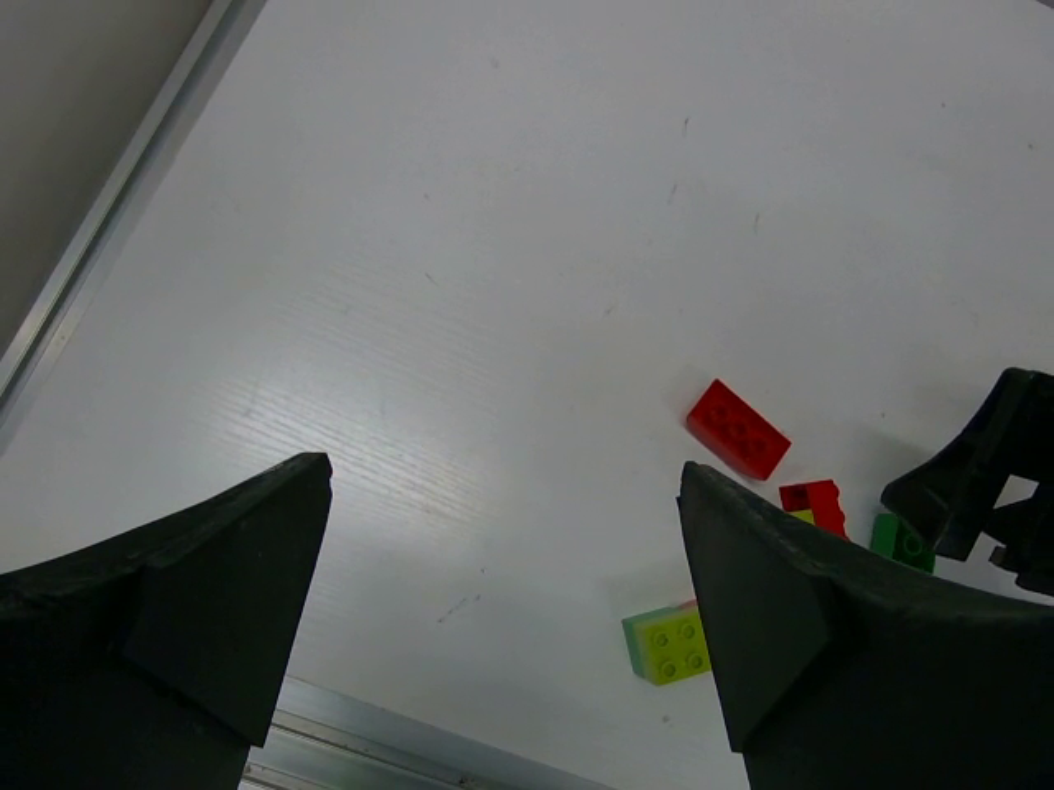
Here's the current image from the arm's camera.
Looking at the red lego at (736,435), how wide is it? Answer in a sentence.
I'd estimate 36 millimeters.
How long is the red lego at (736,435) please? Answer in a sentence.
It's 61 millimeters long.
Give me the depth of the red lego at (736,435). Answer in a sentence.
It's about 397 millimeters away.
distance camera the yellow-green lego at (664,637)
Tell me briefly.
350 millimeters or so.
